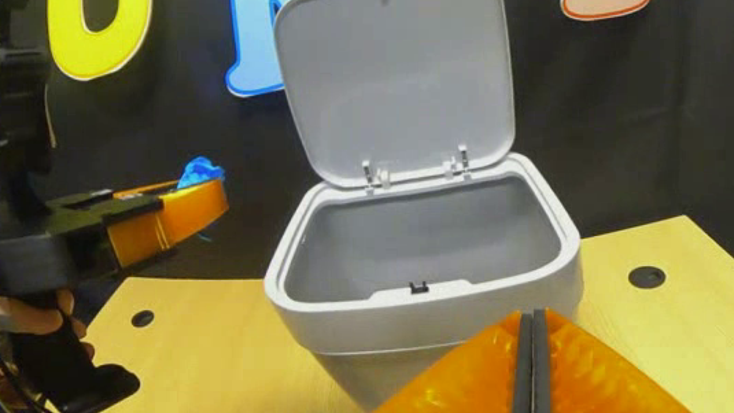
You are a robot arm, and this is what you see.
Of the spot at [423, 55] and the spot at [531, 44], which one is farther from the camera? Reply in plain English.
The spot at [531, 44] lies farther out.
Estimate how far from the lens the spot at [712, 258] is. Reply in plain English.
Estimated at 0.490 m.
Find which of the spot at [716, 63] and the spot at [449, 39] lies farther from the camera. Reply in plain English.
The more distant is the spot at [716, 63].
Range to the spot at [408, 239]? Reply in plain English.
Estimated at 0.438 m.
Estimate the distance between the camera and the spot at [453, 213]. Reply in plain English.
Looks like 0.412 m.
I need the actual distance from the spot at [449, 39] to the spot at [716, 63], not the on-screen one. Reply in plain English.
That's roughly 0.482 m.
